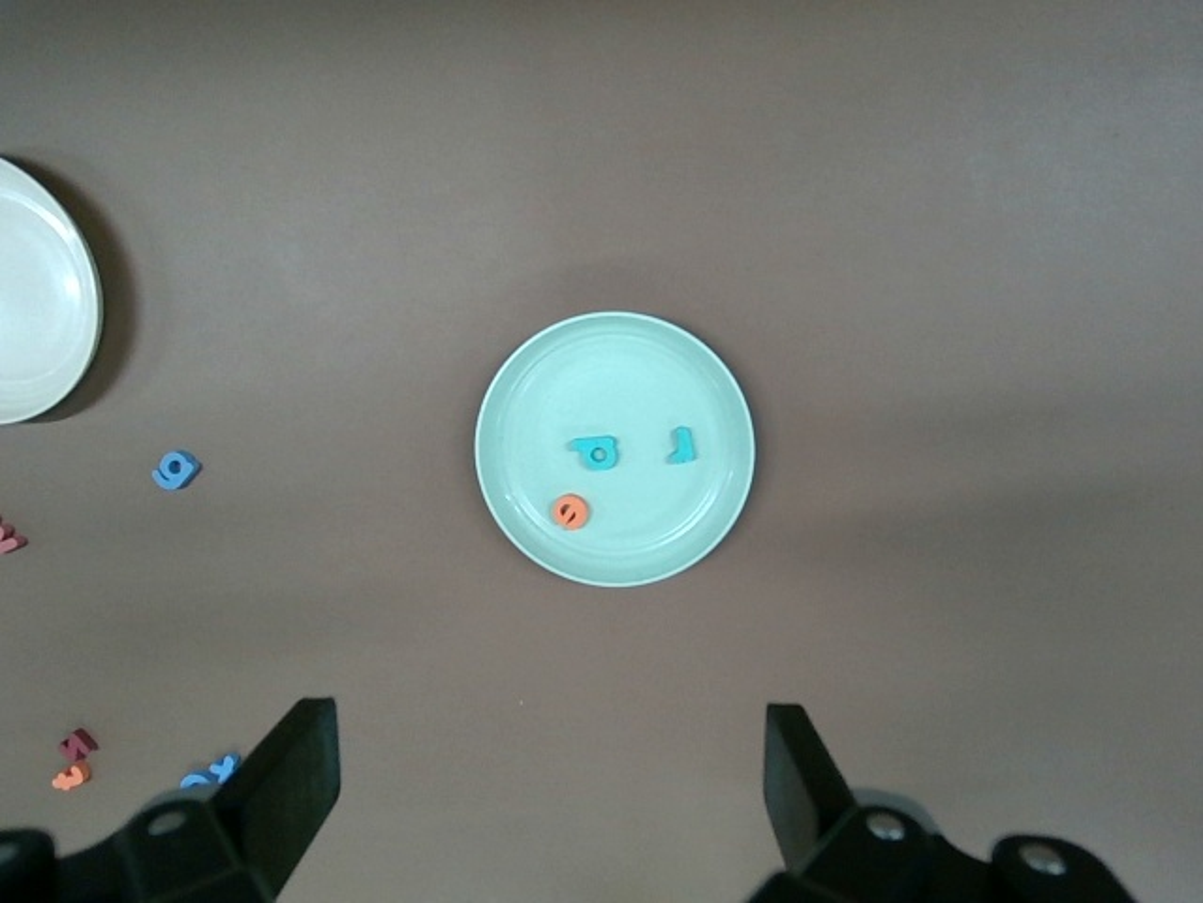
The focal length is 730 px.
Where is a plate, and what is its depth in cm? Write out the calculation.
Location: (615, 443)
Edge pixels: (476, 449), (752, 449)
Apparent size = 752 - 476 = 276 px
Actual size ≈ 19.8 cm
Distance = focal length * actual size / apparent size = 730 * 19.8 / 276 = 52.4 cm
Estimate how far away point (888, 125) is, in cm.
48.4
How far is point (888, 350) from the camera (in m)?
0.514
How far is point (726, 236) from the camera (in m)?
0.506
